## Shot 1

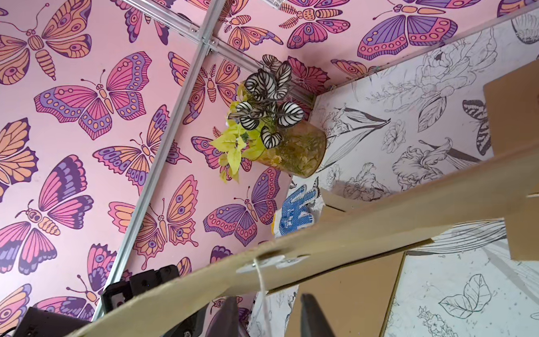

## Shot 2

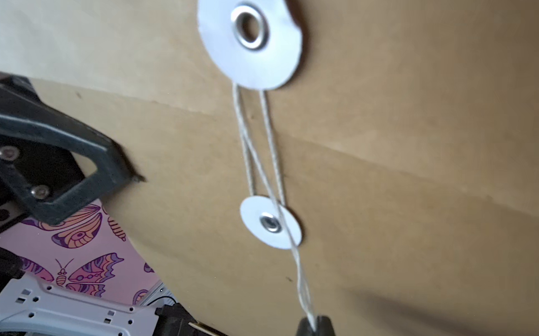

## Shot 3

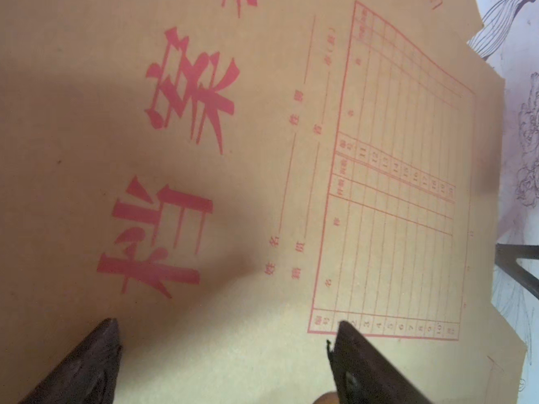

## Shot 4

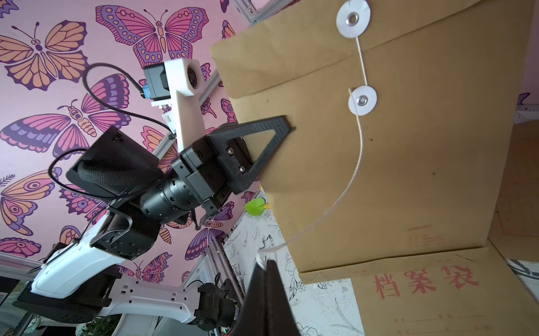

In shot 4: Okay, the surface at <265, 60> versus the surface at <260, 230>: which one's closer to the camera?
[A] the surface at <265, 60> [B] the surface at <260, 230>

A

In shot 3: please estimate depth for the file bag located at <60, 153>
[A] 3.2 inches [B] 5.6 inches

A

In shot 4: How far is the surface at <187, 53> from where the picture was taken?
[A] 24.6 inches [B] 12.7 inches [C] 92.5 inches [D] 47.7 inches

A

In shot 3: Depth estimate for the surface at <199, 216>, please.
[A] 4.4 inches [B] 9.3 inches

A

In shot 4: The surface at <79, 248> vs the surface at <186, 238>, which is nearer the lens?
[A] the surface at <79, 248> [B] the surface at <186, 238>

A

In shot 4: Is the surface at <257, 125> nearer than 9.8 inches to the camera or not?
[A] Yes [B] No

A

